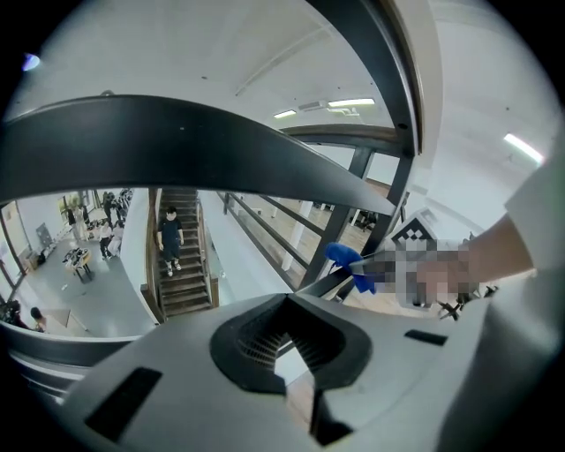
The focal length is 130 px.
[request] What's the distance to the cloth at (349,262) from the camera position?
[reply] Approximately 0.9ft.
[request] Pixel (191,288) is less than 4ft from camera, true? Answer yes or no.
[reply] no
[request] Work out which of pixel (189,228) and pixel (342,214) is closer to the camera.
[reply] Pixel (342,214) sits closer.
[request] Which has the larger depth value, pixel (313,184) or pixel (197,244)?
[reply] That's pixel (197,244).
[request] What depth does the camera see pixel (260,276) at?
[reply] It's 2.9ft away.
